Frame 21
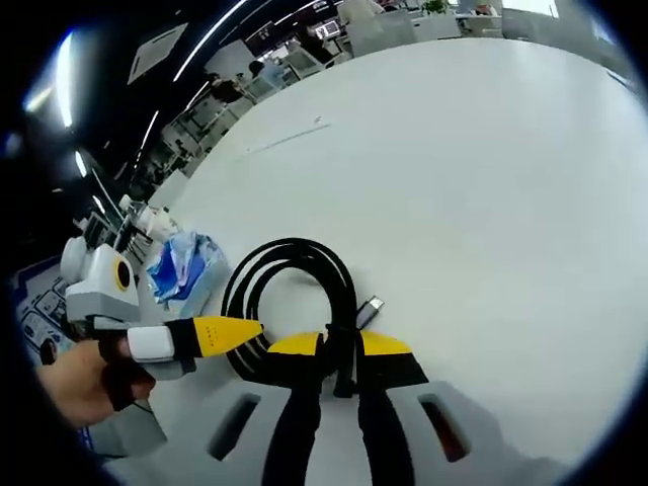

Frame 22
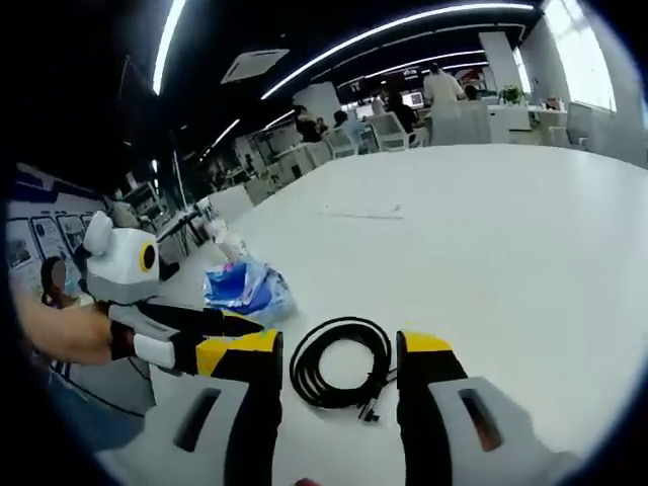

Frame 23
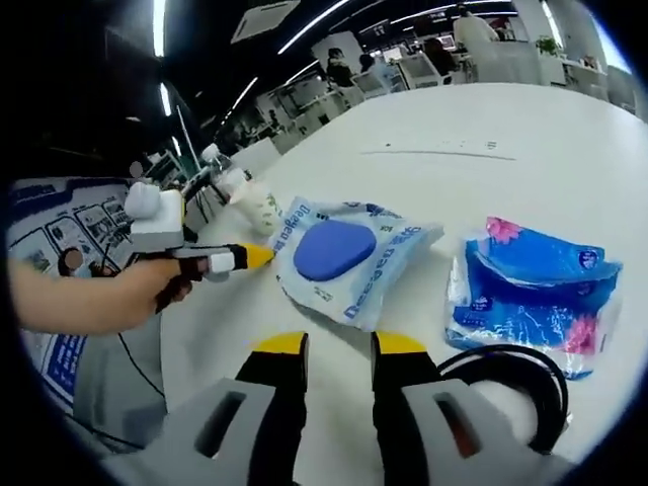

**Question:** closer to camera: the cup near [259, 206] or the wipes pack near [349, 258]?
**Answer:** the wipes pack

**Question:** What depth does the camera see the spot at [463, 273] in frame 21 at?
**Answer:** around 114 mm

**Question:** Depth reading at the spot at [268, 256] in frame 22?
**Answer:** around 470 mm

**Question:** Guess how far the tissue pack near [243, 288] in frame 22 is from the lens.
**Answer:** around 338 mm

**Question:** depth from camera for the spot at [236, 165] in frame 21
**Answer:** around 433 mm

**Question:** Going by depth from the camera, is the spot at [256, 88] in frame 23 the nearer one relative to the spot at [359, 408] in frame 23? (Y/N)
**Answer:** N

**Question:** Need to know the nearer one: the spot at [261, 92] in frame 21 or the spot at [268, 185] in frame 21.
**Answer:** the spot at [268, 185] in frame 21

